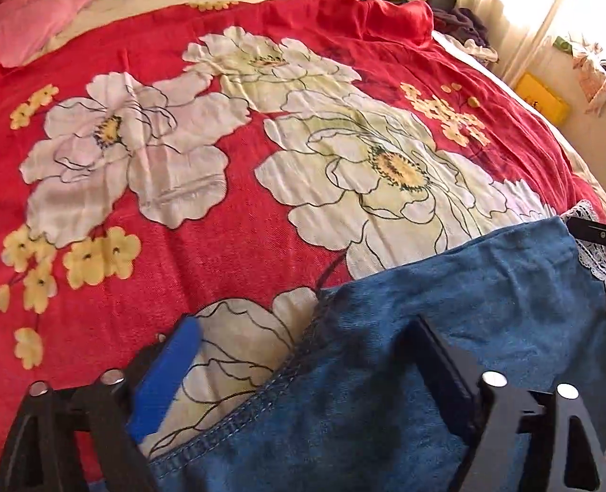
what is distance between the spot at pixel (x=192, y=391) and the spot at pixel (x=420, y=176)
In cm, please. ~17.8 centimeters.
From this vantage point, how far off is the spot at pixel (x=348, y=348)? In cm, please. ~9.7 centimeters.
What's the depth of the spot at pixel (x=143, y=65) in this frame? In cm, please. ~18.8 centimeters.
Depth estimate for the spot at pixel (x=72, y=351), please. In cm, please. ~9.3 centimeters.
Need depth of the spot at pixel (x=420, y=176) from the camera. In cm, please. ~17.9 centimeters.
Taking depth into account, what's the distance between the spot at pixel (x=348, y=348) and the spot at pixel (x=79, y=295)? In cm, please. ~12.0 centimeters.
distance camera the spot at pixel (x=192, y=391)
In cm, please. ~9.7 centimeters.
